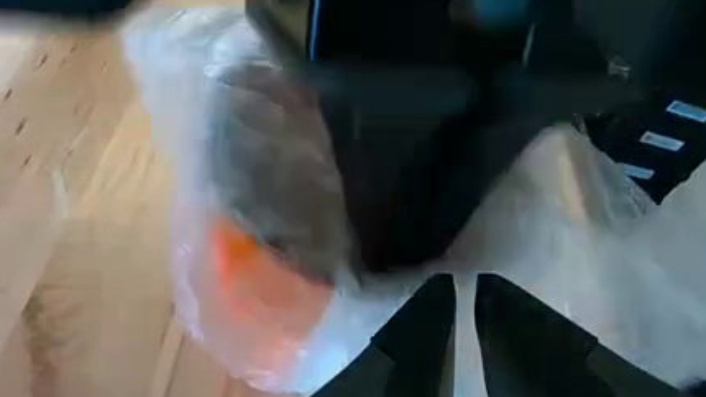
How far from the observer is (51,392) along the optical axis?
0.605 feet

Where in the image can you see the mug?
(258, 258)

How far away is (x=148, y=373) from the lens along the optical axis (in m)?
0.20

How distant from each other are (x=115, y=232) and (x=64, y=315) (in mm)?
39

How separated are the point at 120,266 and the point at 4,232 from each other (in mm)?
43

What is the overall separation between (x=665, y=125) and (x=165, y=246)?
1.494ft

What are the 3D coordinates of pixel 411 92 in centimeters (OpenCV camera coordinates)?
(1.2, -2.1, 10.4)

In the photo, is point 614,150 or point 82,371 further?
point 614,150

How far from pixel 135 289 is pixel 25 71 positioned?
0.13m

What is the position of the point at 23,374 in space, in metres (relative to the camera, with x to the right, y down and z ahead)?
(-0.107, 0.058, 0.186)

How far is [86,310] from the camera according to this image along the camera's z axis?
20.4cm

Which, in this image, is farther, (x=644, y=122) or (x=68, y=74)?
(x=644, y=122)

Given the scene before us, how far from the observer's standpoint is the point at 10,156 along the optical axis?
238mm

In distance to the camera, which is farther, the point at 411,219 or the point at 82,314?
the point at 82,314

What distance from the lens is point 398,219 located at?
0.13 meters

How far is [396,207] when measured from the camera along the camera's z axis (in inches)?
4.95

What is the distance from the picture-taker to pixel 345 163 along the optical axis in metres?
0.12

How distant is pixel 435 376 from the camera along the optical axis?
0.06 meters
